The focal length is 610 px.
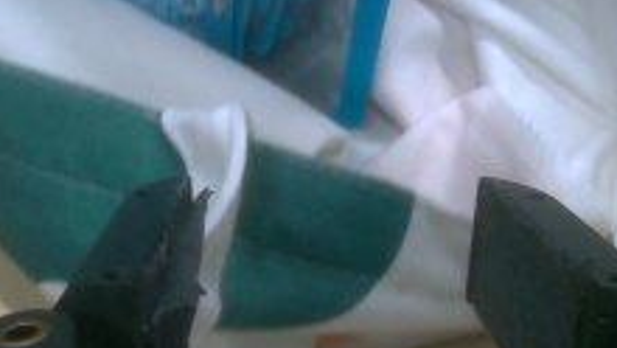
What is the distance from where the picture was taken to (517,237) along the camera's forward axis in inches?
3.48

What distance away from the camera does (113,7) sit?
20.4 centimetres

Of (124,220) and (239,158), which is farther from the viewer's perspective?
(239,158)

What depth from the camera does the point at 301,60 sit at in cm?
21.9

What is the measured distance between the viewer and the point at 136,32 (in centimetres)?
19.6

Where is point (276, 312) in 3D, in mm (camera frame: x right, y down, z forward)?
(-8, 35, 151)

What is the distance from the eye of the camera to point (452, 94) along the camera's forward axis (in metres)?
0.22

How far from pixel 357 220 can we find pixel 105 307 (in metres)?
0.08

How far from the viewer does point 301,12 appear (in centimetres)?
20.4

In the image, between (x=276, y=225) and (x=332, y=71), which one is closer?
(x=276, y=225)

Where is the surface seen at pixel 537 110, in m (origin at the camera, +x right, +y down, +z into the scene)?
(0.077, -0.021, 0.211)

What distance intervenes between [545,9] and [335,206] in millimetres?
126

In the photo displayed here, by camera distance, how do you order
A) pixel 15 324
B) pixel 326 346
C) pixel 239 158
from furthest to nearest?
pixel 326 346 > pixel 239 158 > pixel 15 324

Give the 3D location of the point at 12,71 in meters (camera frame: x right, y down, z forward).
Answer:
(-0.079, -0.027, 0.159)

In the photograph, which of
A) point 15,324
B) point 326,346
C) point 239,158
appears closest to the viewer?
point 15,324

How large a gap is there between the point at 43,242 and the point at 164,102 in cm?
5.4

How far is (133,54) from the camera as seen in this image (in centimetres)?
19.1

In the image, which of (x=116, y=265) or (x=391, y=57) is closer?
(x=116, y=265)

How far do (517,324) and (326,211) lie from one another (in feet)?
0.20

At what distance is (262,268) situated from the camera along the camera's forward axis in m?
0.15

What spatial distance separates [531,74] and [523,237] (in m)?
0.15

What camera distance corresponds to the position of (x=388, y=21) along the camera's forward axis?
226 millimetres

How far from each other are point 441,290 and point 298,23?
105 millimetres
